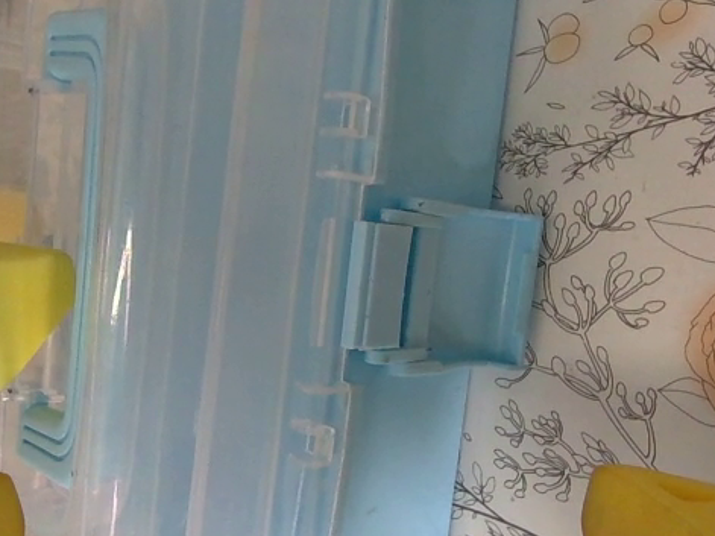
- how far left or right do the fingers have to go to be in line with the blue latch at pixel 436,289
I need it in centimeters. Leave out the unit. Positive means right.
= +3.7
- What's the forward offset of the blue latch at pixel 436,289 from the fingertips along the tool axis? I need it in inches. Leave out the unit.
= 2.9
